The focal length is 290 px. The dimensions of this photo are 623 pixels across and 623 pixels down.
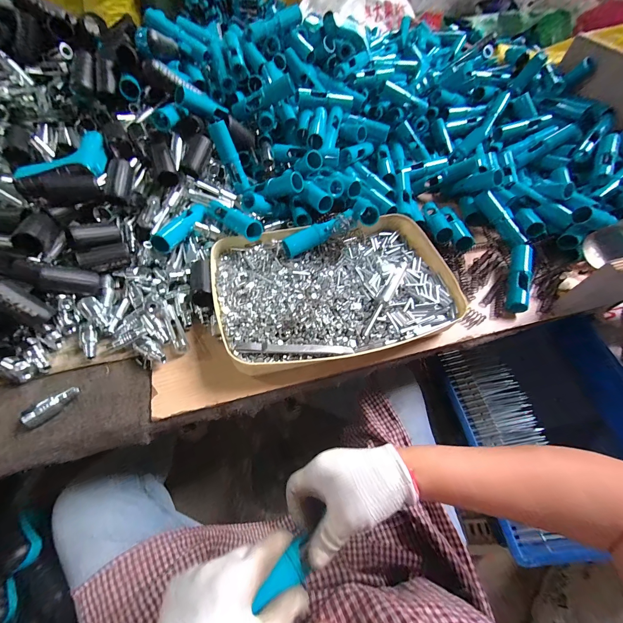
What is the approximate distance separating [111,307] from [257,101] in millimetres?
460

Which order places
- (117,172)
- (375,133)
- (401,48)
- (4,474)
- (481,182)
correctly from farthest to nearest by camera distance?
1. (401,48)
2. (375,133)
3. (481,182)
4. (117,172)
5. (4,474)

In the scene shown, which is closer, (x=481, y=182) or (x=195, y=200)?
(x=195, y=200)

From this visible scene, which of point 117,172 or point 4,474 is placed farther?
point 117,172

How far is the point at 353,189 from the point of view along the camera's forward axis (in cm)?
47.1

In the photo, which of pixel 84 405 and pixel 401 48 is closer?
pixel 84 405

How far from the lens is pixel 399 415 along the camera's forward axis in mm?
491

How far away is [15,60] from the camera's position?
0.47 meters

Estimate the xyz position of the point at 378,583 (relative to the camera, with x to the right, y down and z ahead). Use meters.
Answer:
(0.074, 0.303, 0.322)

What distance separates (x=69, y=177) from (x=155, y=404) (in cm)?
35.2

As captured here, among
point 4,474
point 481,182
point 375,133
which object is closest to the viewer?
point 4,474

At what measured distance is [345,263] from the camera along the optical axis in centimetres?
45.3

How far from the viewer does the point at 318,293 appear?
401mm

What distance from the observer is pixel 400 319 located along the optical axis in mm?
387

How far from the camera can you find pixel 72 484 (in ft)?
1.46

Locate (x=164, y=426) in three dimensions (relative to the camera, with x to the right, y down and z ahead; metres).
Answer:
(-0.175, 0.136, 0.342)

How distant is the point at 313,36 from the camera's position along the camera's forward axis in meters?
0.63

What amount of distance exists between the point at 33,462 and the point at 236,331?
254 mm

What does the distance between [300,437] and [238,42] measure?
0.95 m

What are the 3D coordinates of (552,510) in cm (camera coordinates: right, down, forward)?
(21.0, 17.4, 25.2)

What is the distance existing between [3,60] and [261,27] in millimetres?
435

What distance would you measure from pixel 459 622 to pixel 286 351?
26.2 cm

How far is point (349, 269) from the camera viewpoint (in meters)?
0.44
